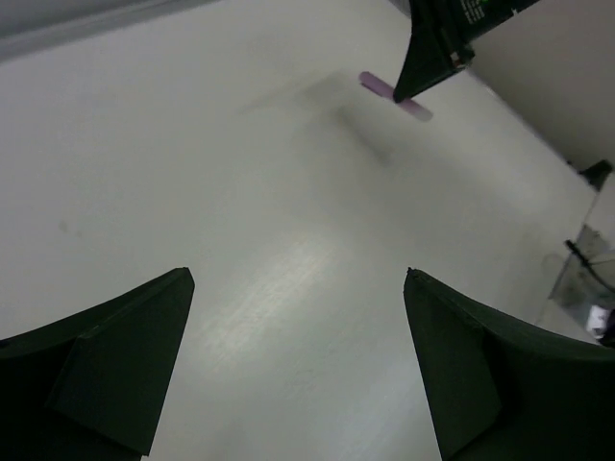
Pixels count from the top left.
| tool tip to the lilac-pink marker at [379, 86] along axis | 15.9 in. |
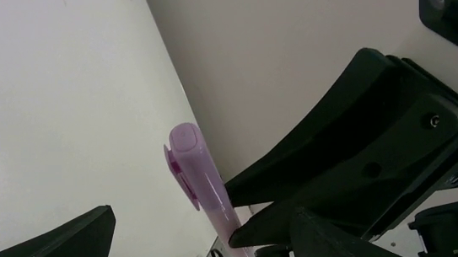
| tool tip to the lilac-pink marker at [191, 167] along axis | 0.4 in. |
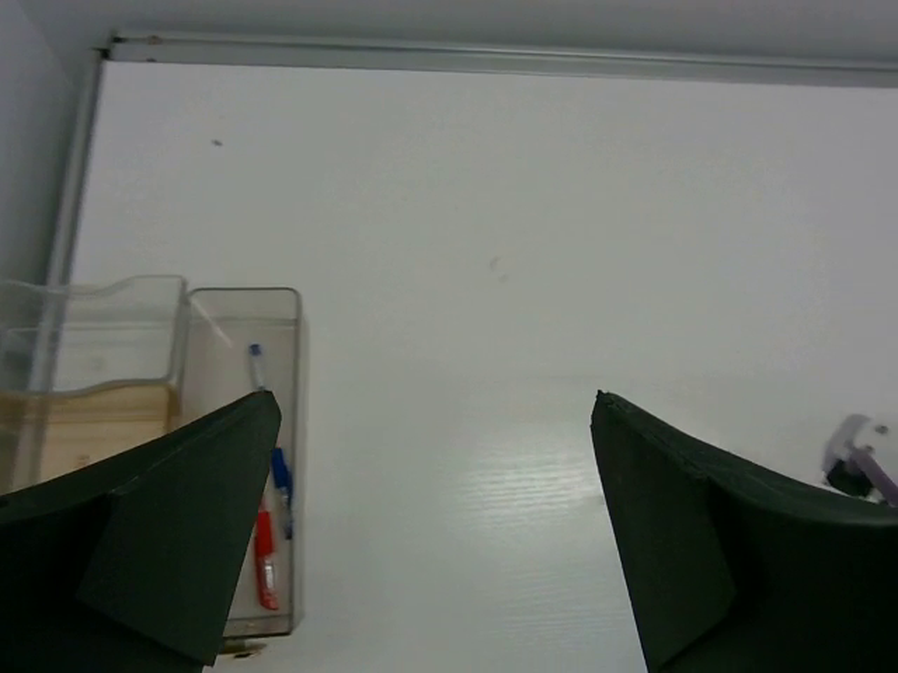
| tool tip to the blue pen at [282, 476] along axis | 3.9 in. |
